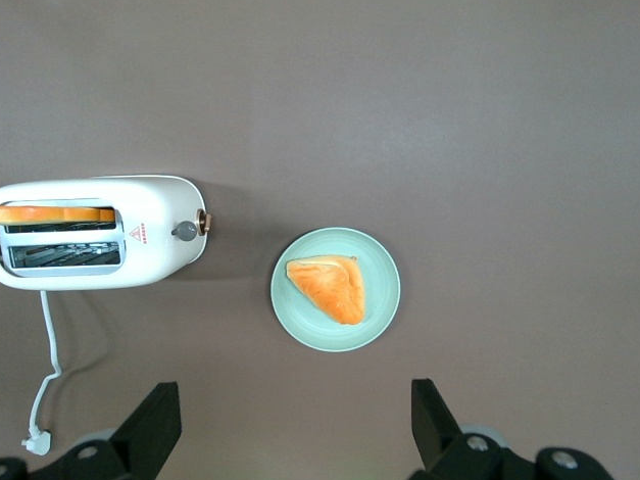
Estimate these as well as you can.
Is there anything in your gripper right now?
No, my gripper isn't holding or touching anything that I can see.
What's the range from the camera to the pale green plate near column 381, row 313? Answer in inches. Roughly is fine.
25 in
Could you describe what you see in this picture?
A white toaster with a slice of something bread-like in one slot sits on a grey-brown surface beside a plate holding a golden-brown piece of what looks like bread, with dark gripper parts at the bottom edge.
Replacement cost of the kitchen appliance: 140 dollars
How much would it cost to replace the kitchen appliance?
140 dollars
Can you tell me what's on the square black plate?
The plate is actually round and pale green, and it has a triangular golden-brown piece of what looks like bread on it.
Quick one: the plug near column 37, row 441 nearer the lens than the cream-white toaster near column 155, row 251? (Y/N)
N
